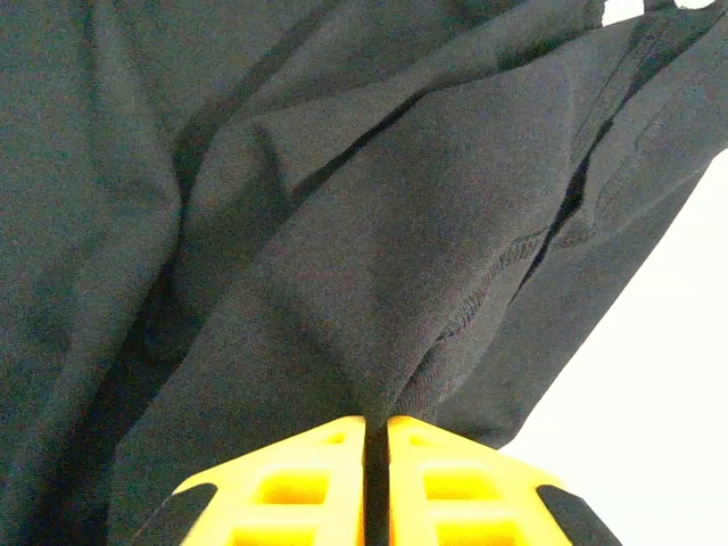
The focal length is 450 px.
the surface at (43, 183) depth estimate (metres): 0.132
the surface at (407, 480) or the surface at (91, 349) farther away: surface at (91, 349)
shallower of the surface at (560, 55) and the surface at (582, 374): surface at (560, 55)
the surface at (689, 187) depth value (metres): 0.202
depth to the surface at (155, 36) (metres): 0.143
